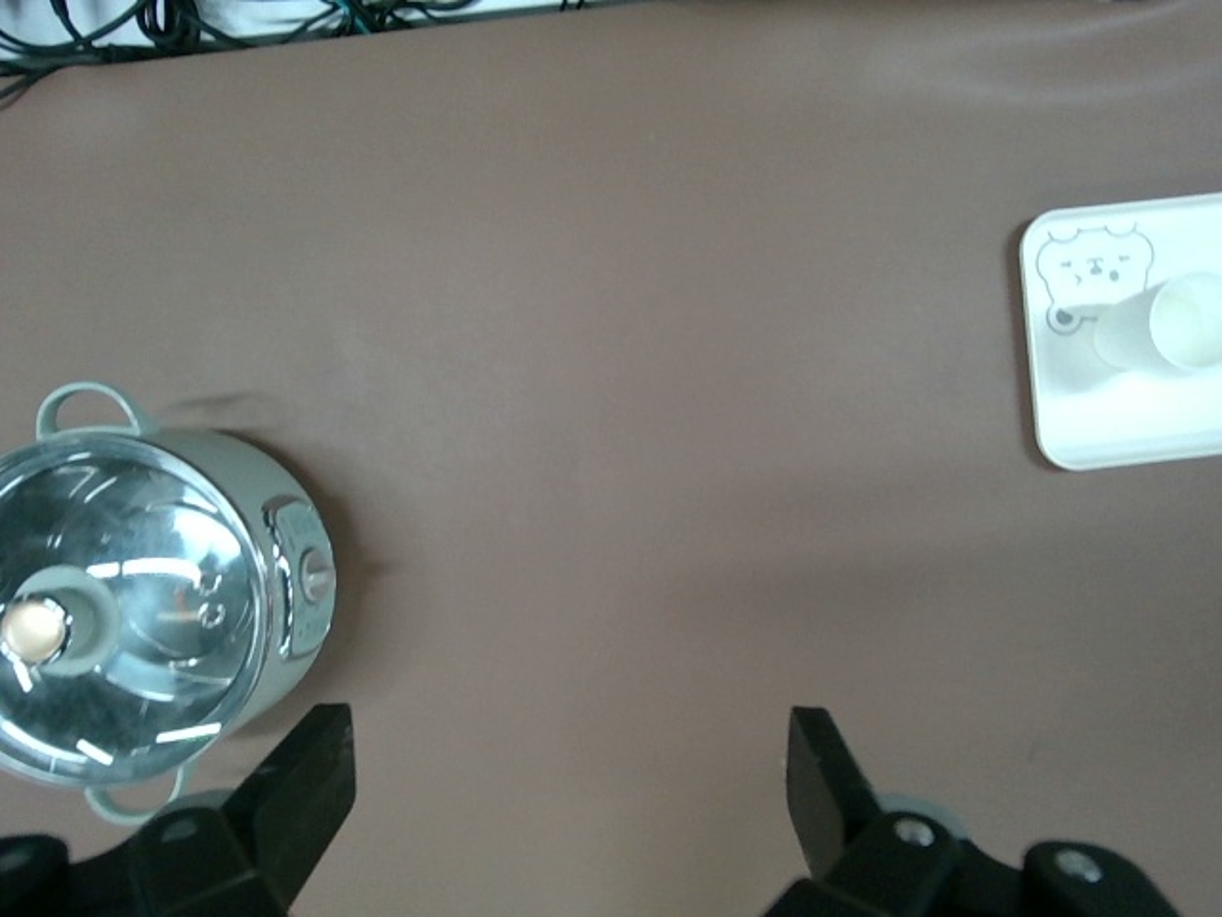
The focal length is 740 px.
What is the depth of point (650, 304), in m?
0.63
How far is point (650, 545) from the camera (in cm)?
63.7
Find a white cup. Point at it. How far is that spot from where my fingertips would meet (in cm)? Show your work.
Where the fingertips would meet: pixel (570, 746), depth: about 16.4 cm
White cup: pixel (1165, 329), depth: about 55.8 cm
Forward = object depth - fingertip depth = 55.8 - 16.4 = 39.4 cm
Right of the fingertips: about 42.8 cm
Down from the fingertips: about -16.7 cm
Distance = sqrt(forward^2 + right^2 + down^2) = sqrt(39.4^2 + 42.8^2 + (-16.7)^2) = 60.5 cm
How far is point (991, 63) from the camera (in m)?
0.63
